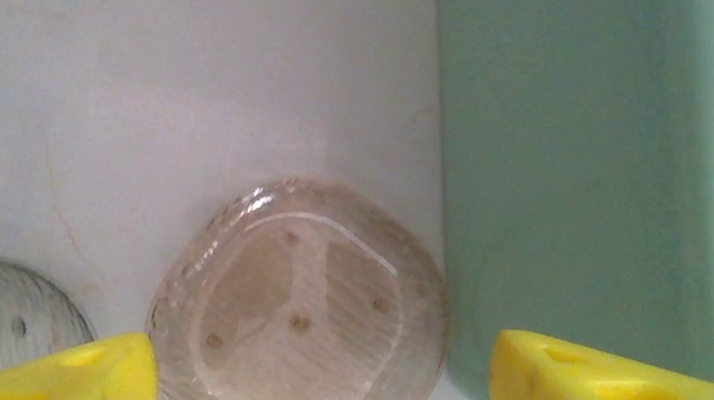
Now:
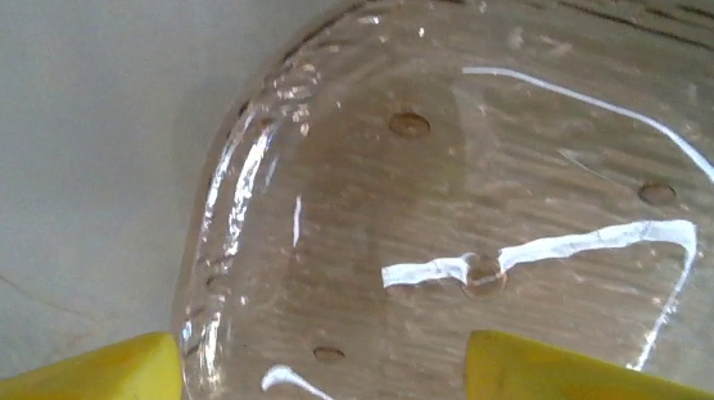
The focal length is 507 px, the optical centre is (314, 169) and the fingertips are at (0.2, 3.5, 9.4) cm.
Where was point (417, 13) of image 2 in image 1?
[306, 193]
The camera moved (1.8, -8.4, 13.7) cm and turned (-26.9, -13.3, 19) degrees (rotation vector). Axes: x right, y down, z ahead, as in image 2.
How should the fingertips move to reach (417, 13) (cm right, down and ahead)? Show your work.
In image 1: (306, 193)
Lens distortion: small
Corrected for the turn = (306, 193) rotated by (26.9, 13.3, -19) degrees = (396, -78)
Parallax in y = -78 − 13 = -91 px
Pixels from centre = -78 − 169 = -247 px
Depth = (focal length × move down − pixels from centre × move ahead) / parallax = (507 × (-8.4) − (-247) × 13.7) / (-91) = (-4258.8 − (-3383.9)) / (-91) = -874.9 / (-91) = 9.6 cm
Right of the camera = (x − centre x) × depth / focal length = (417 − 314) × 9.6 / 507 = 2.0 cm
Down from the camera = (y − centre y) × depth / focal length = (13 − 169) × 9.6 / 507 = -3.0 cm
Offset = (right, down, depth) − fingertips = (2.0, -3.0, 9.6) − (0.2, 3.5, 9.4) = (1.8, -6.5, 0.2) cm
If I closed now, would that point be between the fingertips? no
